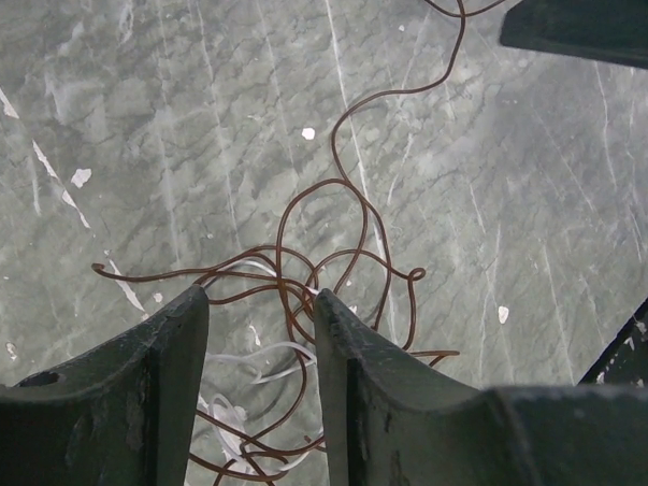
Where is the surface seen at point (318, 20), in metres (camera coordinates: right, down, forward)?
(-0.003, -0.121, 0.252)

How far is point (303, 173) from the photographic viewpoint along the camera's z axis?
0.775 feet

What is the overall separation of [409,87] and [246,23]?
102 mm

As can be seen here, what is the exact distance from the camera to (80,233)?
0.599 feet

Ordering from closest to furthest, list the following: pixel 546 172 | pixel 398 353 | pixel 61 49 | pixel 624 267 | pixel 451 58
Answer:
pixel 398 353 < pixel 61 49 < pixel 451 58 < pixel 546 172 < pixel 624 267

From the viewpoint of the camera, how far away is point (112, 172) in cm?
19.2

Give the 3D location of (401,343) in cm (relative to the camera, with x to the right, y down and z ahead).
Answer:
(4.1, 5.4, 25.2)

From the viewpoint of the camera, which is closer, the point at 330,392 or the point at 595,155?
the point at 330,392

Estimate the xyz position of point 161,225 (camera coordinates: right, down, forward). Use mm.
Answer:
(-72, -8, 199)

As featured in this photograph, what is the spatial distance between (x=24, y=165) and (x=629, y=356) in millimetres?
386

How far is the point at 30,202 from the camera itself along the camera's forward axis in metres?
0.175

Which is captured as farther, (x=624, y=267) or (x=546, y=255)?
(x=624, y=267)

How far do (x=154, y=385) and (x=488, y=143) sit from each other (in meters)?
0.274

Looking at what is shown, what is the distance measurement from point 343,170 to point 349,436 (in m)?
0.188

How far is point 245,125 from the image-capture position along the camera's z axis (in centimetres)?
22.4

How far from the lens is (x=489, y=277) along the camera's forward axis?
28.8 centimetres

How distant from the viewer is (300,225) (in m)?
0.232

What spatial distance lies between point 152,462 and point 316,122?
196mm

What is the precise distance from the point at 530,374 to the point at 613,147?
18.8 centimetres

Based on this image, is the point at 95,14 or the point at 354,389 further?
the point at 95,14

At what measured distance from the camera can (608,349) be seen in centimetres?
33.3

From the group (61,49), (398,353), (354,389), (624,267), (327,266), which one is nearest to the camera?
(354,389)

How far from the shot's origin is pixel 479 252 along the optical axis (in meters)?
0.287
